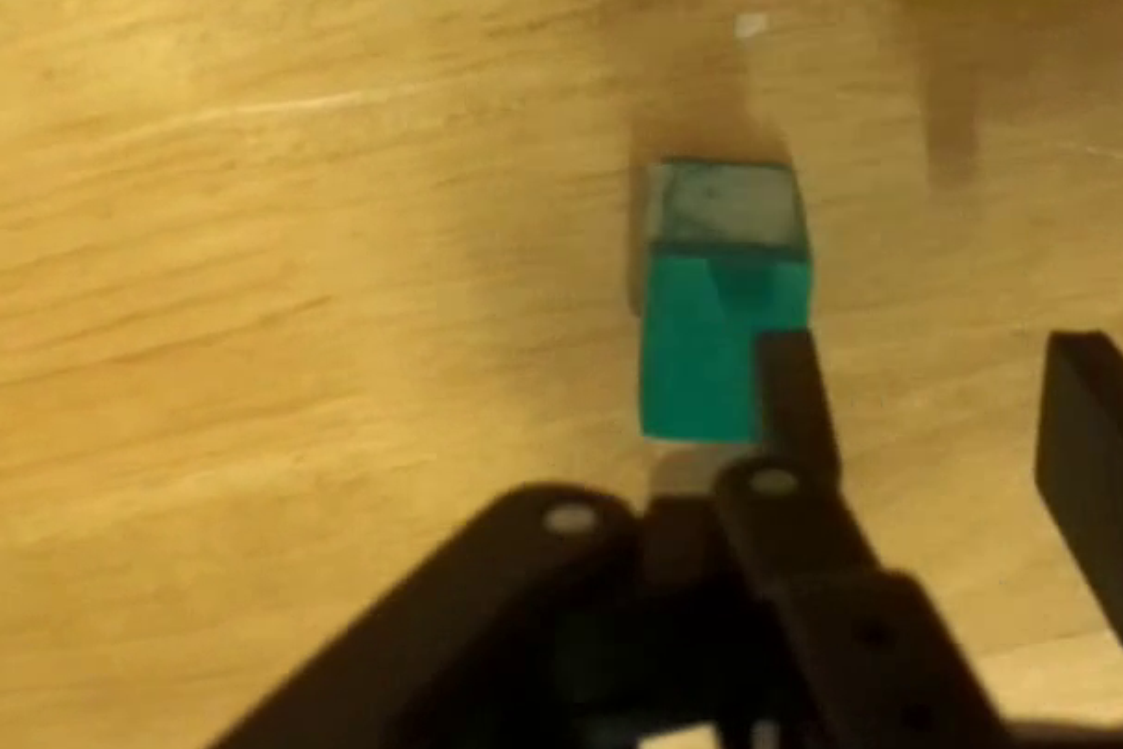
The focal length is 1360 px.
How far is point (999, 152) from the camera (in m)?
0.220
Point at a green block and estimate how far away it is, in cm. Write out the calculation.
Location: (713, 287)
Opposite edges: (643, 299), (809, 305)
Size in pixels = √((809 − 643)² + (305 − 299)²) = 166 px
Physical size ≈ 2.3 cm
Depth = focal length × physical size / size in pixels = 1360 × 2.3 / 166 = 18.8 cm
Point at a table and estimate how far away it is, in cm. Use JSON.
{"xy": [76, 248], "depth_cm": 22.6}
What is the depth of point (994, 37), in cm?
20.9
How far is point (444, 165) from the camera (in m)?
0.219
